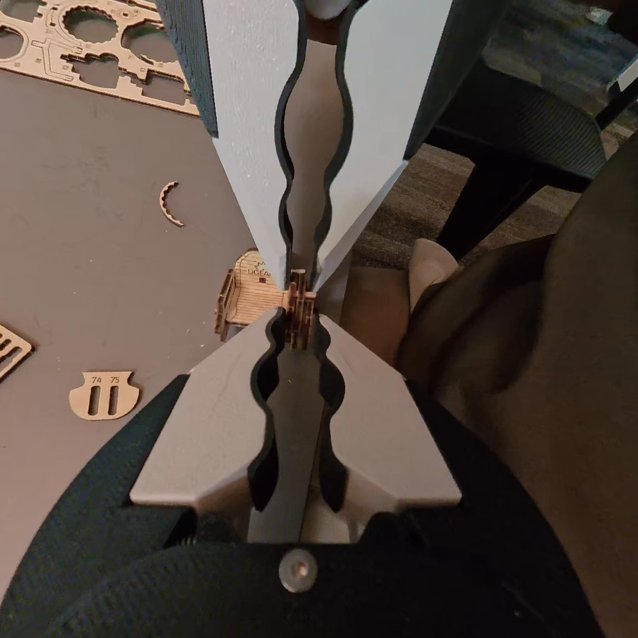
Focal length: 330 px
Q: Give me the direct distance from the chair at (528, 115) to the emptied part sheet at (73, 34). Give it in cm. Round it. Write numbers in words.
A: thirty-four centimetres
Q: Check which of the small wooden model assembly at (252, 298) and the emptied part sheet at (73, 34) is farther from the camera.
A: the emptied part sheet
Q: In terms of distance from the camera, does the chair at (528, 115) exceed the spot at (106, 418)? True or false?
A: true
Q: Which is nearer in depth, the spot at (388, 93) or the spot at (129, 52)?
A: the spot at (388, 93)
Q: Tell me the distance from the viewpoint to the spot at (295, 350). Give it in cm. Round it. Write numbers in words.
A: eighteen centimetres
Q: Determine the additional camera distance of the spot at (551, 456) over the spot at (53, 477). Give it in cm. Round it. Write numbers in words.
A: three centimetres
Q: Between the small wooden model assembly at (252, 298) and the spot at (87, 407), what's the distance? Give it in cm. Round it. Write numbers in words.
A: nine centimetres
